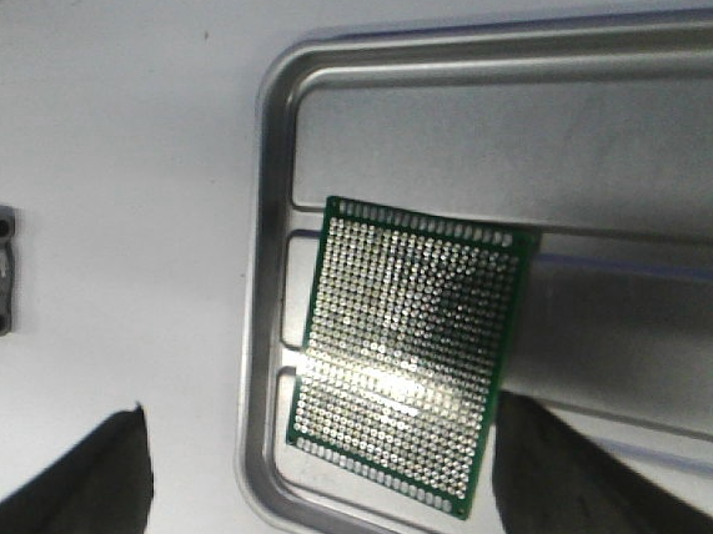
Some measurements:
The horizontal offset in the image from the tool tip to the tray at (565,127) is 5.9 cm to the right.
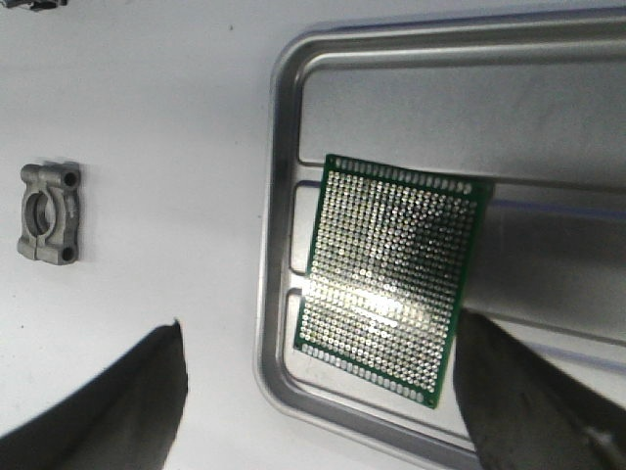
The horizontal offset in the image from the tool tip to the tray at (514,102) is 5.9 cm to the right.
